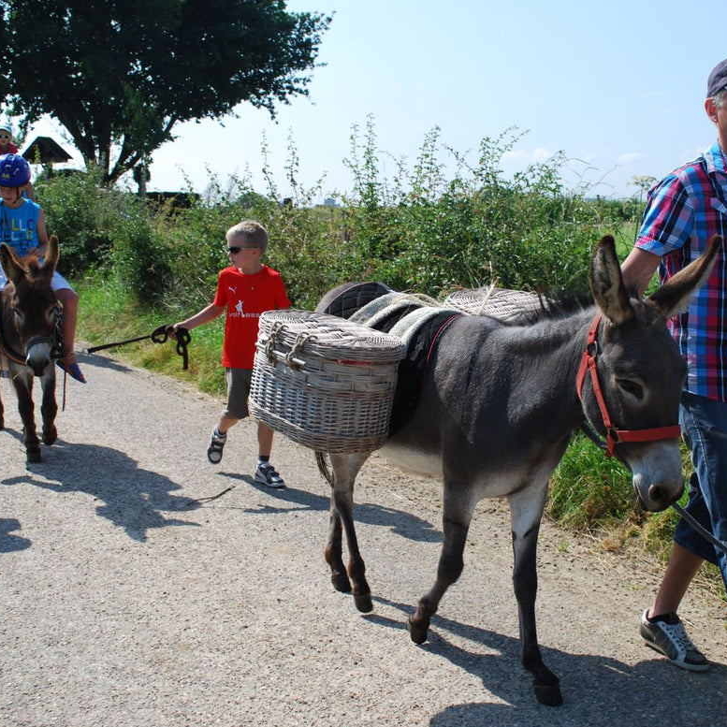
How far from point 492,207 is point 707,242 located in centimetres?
402

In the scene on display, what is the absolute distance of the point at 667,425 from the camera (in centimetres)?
244

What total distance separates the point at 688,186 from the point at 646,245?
273 mm

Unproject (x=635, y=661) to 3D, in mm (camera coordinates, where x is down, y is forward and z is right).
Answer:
(1303, 3192, 1188)

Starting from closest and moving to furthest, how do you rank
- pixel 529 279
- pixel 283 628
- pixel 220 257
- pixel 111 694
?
pixel 111 694, pixel 283 628, pixel 529 279, pixel 220 257

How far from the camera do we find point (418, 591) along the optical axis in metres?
3.84

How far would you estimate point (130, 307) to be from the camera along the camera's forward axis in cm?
1158

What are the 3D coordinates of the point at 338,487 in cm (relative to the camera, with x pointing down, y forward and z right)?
(66, 389, -13)

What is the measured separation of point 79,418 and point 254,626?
4267mm

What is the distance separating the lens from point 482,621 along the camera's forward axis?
139 inches

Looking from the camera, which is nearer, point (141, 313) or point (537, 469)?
point (537, 469)

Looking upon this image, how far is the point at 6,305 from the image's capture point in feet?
20.2

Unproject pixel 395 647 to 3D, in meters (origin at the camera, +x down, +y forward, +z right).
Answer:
(1.27, 3.27, 0.14)

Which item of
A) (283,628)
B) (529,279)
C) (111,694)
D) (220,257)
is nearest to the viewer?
(111,694)

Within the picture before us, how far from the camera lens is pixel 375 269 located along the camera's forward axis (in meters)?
7.64

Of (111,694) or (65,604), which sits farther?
(65,604)

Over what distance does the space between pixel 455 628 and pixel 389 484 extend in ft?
6.91

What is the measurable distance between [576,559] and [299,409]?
2.01 m

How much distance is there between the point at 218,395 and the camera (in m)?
7.96

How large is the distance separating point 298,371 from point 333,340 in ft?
0.75

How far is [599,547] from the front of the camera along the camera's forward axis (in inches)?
170

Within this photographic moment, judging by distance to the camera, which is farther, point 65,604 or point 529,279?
point 529,279

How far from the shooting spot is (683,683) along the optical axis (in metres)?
3.02
